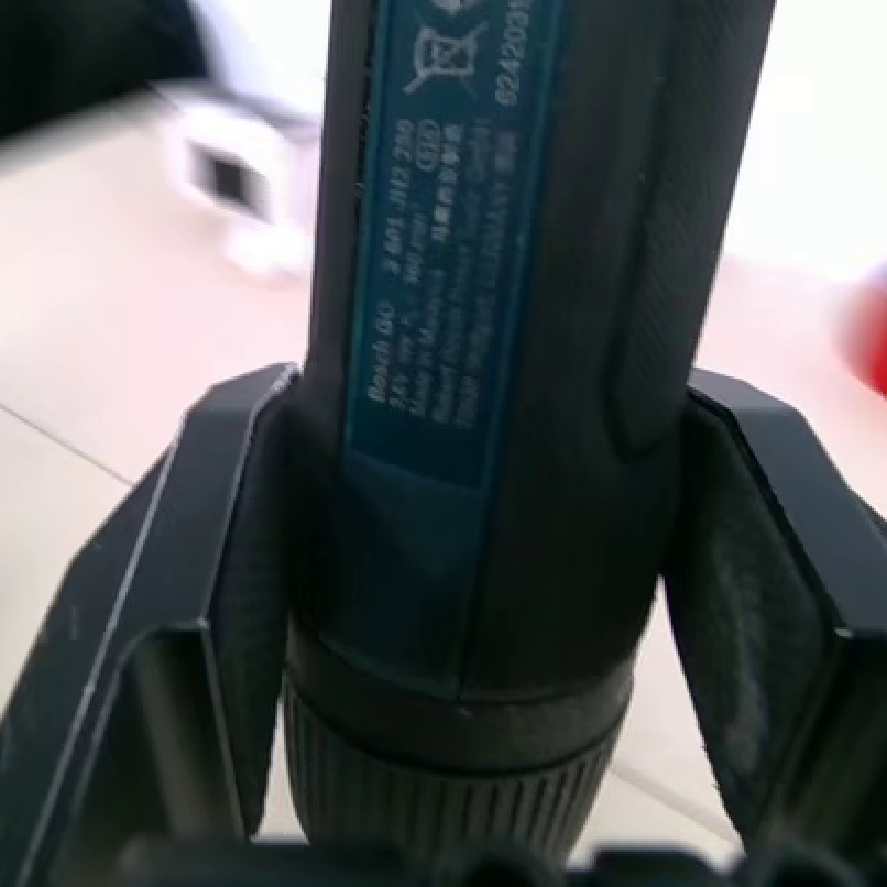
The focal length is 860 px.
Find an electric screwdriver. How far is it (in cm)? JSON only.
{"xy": [553, 5], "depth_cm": 5.9}
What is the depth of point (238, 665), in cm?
6.5
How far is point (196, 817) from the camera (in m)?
0.064
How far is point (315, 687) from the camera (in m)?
0.085
